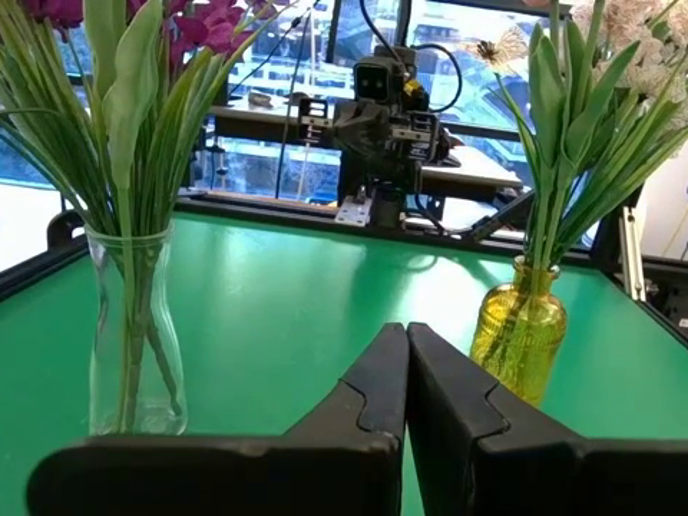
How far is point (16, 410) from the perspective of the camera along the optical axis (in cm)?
33.4

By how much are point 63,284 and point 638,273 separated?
0.760 meters

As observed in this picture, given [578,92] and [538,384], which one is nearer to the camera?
[578,92]

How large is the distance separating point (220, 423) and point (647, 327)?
21.15 inches

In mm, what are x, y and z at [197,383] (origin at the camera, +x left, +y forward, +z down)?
(120, 385, 103)

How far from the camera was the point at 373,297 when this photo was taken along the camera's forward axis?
22.54 inches

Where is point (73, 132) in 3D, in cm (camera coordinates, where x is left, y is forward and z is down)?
(13.6, 24.0, -6.3)

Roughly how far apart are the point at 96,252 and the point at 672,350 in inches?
23.61

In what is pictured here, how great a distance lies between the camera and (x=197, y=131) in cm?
26.6

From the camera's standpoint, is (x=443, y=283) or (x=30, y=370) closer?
(x=30, y=370)

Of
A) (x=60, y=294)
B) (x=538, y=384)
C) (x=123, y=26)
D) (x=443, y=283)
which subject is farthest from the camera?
(x=443, y=283)

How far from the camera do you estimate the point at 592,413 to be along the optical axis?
0.401 meters

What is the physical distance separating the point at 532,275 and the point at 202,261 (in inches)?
17.11

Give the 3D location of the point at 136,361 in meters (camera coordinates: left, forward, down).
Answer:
(0.131, 0.298, 0.066)

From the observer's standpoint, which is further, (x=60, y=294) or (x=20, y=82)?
(x=60, y=294)

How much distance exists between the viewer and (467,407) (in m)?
0.065

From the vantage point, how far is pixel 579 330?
0.552 metres

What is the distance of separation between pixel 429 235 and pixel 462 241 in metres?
0.057

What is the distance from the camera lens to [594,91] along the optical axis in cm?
23.5

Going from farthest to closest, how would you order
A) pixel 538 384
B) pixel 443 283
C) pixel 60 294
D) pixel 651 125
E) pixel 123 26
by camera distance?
pixel 443 283 > pixel 60 294 > pixel 538 384 > pixel 651 125 > pixel 123 26

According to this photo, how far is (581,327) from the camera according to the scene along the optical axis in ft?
1.827

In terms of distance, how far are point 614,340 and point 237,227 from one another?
562mm

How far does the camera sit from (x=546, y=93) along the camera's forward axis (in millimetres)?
248
